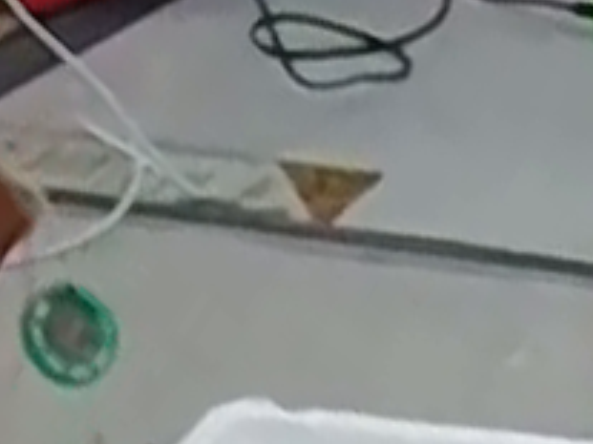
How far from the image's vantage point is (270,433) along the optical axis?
2.058 ft

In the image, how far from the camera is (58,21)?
1.187 meters

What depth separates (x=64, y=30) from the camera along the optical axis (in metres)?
1.192

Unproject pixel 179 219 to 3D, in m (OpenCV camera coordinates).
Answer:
(-0.053, -0.001, 0.897)

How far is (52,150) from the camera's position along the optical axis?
1009 millimetres

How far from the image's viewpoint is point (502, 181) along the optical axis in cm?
93.6

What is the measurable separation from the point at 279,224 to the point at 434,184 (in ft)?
0.267

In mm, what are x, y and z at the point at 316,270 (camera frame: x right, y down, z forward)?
(8, 21, 837)

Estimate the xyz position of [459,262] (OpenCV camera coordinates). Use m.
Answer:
(0.070, 0.017, 0.844)

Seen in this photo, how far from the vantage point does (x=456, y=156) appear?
96.8 centimetres

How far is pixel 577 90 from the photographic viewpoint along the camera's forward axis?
103.8 cm

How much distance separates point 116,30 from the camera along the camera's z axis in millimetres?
1204

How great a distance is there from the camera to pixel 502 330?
76.8 cm

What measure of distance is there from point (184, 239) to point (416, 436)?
0.872 feet
